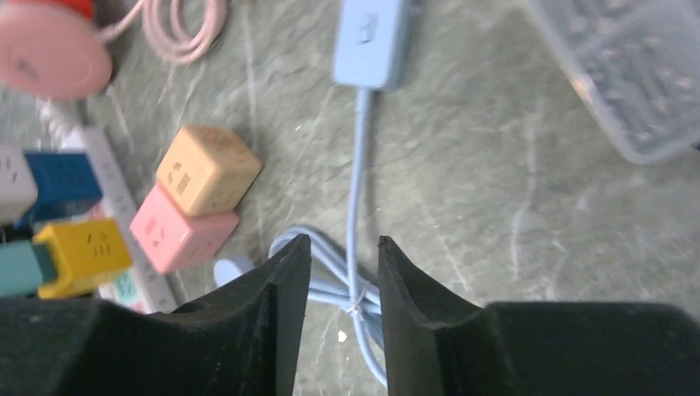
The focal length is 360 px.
Input: In top-left-origin pixel coordinates, would checking whether the y of the white power strip is below the y of the tan cube seen at (210,167) numerically return true?
1. yes
2. no
Output: 2.
Input: Facing the lens head-on, would the white power strip be off to your right or left?
1. left
2. right
Output: 2.
Input: In pixel coordinates where y counts downward from the top row, which of the white power strip or the tan cube seen at (210,167) has the smaller y value?
1. the white power strip
2. the tan cube
Output: 2.
Input: Would swinging the camera right bring the white power strip closer to the middle of the image?
1. yes
2. no
Output: 2.
